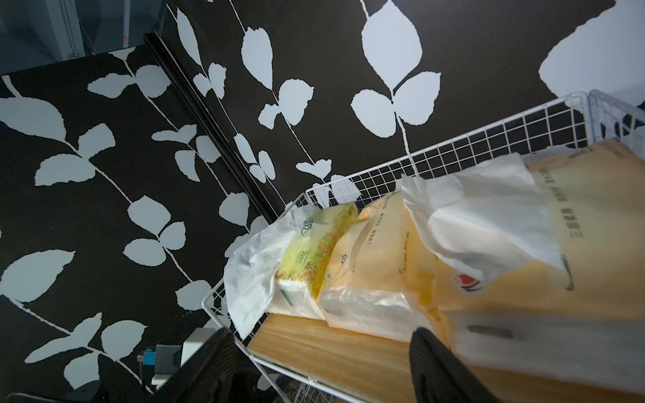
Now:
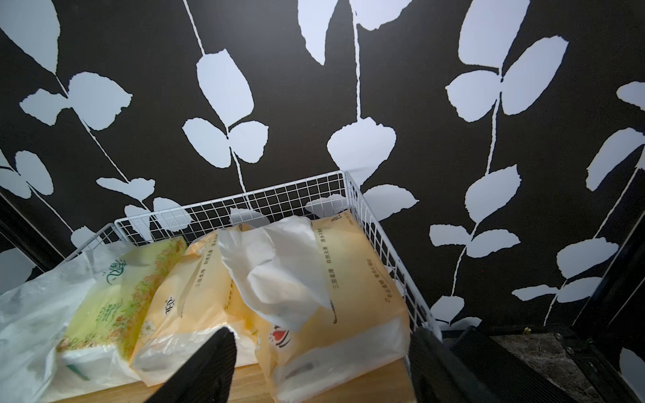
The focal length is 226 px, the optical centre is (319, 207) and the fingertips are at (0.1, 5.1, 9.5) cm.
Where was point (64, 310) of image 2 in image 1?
[278, 250]
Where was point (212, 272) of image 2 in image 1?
[383, 232]
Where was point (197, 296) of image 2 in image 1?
[368, 254]
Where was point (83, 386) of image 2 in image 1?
[289, 309]
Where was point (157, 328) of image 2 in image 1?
[334, 277]
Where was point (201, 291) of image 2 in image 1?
[371, 250]
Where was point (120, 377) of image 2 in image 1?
[310, 311]
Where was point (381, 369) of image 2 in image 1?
out of view
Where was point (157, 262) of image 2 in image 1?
[334, 222]
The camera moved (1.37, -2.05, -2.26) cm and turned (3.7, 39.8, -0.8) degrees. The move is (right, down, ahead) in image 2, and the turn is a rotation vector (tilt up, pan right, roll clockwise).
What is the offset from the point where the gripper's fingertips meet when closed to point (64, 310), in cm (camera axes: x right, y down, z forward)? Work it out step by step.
In image 1: (278, 250)
Lens distortion: small, but non-square pixels can throw off triangulation
Depth by eye ≈ 17.4 cm
Right of the camera ≈ -19.7 cm
Down from the camera ≈ 7.4 cm
From the fingertips = (right, down, depth) - fingertips = (-19.7, 7.4, 17.4) - (0.1, 5.1, 9.5) = (-19.8, 2.3, 7.9) cm
Would closing now pinch that exact spot? no
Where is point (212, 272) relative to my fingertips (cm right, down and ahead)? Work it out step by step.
In image 1: (383, 232)
Lens distortion: small, but non-square pixels can throw off triangulation
Depth by eye ≈ 18.3 cm
Right of the camera ≈ -8.7 cm
Down from the camera ≈ 4.9 cm
From the fingertips = (right, down, depth) - fingertips = (-8.7, 4.9, 18.3) - (0.1, 5.1, 9.5) = (-8.8, -0.2, 8.8) cm
Would closing now pinch that exact spot? no
